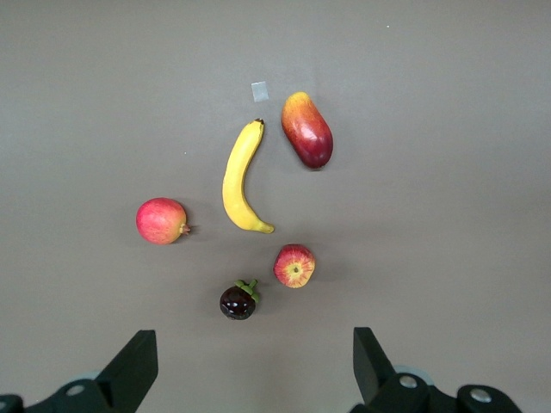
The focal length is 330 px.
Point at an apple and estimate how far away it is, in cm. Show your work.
Location: (295, 262)
Endpoints: (285, 284), (304, 246)
Span in pixels = √((304 − 285)² + (284 − 246)²) = 42 px
Physical span ≈ 6.8 cm
Depth = focal length × physical span / span in pixels = 330 × 6.8 / 42 = 53.4 cm
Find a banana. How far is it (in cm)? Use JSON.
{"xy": [238, 208], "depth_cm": 54.9}
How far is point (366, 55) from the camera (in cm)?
53.5
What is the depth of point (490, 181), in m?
0.56
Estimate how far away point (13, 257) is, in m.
0.60
